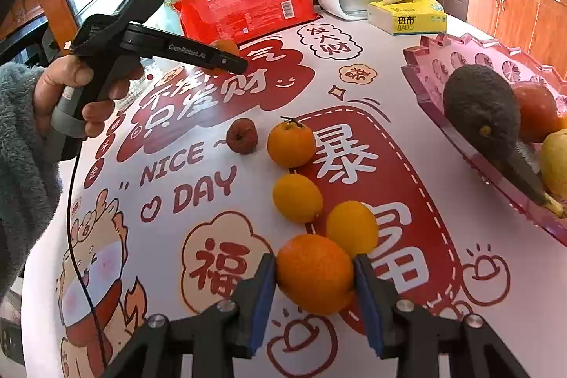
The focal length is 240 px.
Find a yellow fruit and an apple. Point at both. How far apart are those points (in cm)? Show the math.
Yellow fruit: pixel (351, 224), depth ≈ 13.8 cm
Apple: pixel (242, 139), depth ≈ 20.3 cm
Difference across the image ≈ 10.9 cm
Depth difference = 20.3 − 13.8 = 6.5 cm
Distance = √(difference across the image² + depth difference²) = √(10.9² + 6.5²) = 12.7 cm
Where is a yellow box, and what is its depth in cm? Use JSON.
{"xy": [423, 15], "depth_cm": 30.9}
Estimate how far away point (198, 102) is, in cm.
29.8
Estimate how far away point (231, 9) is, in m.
0.338
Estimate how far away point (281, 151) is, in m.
0.181
